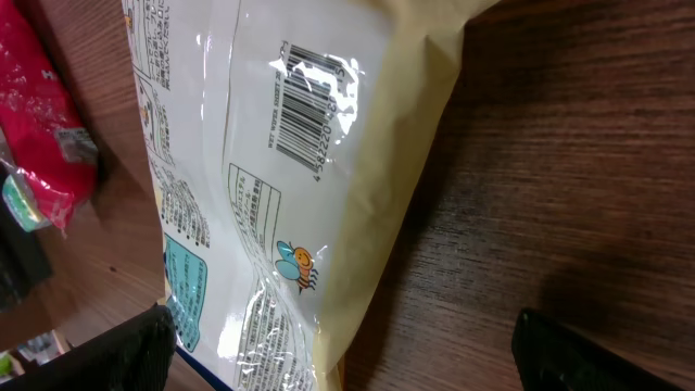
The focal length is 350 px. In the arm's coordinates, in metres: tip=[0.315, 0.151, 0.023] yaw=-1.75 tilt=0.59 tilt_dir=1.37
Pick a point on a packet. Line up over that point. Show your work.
Packet: at (293, 88)
Spot straight below the gripper: (364, 301)
Gap right in the picture ≈ -0.015 m
Gap up in the picture ≈ 0.059 m
Picture right, in the arm's axes = (cos(yaw), sin(yaw)) = (cos(-1.75), sin(-1.75)) = (-0.178, -0.984)
Picture up, in the arm's axes = (-sin(yaw), cos(yaw)) = (0.984, -0.178)
Move = gap right * picture right + gap up * picture up = -0.015 * (-0.178, -0.984) + 0.059 * (0.984, -0.178) = (0.061, 0.004) m
New position = tip + move = (0.315, 0.151) + (0.061, 0.004) = (0.376, 0.155) m
Length of the move = sqrt(0.061^2 + 0.004^2) = 0.061 m
Lined up before the move (within 0.02 m)? 0.061 >= 0.02, so no
